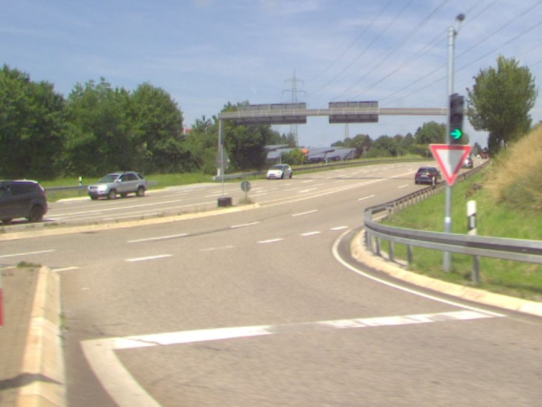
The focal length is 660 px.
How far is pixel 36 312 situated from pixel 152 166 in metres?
60.3

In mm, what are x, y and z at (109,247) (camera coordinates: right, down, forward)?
(-4333, 1136, 18670)

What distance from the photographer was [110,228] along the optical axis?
2436cm

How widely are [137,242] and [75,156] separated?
42364mm

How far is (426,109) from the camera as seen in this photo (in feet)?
197

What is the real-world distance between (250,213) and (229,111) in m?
45.1

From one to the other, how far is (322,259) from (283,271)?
305cm

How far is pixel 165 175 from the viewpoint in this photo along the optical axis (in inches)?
2605

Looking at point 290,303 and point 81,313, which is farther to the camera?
point 290,303

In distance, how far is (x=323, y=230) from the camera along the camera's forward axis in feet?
82.4

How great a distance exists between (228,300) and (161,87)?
63450 mm

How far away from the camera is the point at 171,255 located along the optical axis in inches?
646

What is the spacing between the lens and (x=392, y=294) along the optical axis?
10.6 metres

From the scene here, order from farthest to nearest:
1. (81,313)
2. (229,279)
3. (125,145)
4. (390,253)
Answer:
(125,145) > (390,253) > (229,279) > (81,313)

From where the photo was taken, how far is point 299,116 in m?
64.9

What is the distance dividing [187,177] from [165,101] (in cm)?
894

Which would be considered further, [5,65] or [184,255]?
[5,65]

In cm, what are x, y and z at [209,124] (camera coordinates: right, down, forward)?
(-707, -893, 7865)

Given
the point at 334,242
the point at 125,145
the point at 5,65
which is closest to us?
the point at 334,242

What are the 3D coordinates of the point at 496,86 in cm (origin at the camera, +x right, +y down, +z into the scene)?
(1249, -621, 3528)

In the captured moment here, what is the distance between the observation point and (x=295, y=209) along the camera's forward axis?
114 ft

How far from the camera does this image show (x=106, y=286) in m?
11.1

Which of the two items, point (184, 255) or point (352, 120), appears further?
point (352, 120)
